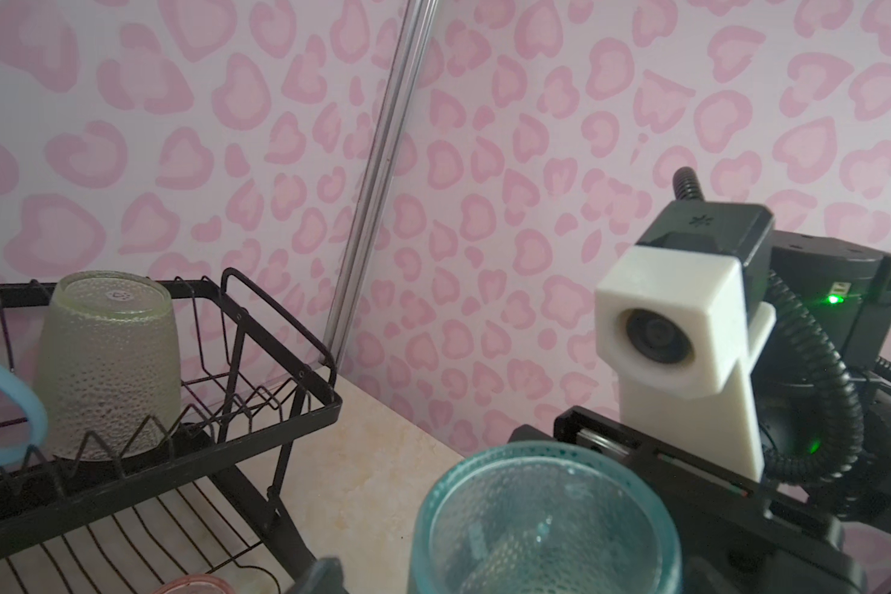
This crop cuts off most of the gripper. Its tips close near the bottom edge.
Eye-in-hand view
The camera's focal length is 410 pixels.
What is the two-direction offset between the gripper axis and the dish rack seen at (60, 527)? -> Left by 211 mm / down by 70 mm
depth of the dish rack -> Around 193 mm
